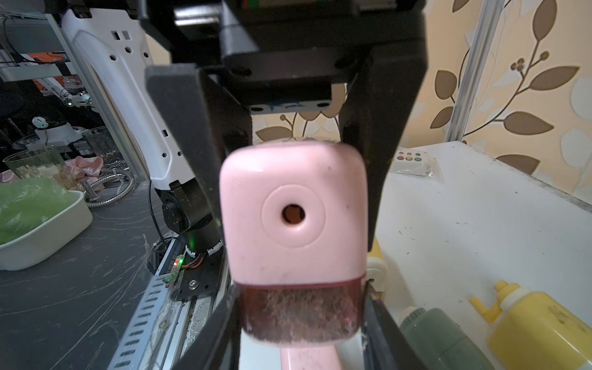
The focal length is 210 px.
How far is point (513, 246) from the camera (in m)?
0.35
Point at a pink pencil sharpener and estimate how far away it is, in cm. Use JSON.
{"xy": [294, 195], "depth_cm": 6.9}
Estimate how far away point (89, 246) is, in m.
0.43
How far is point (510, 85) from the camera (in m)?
0.54
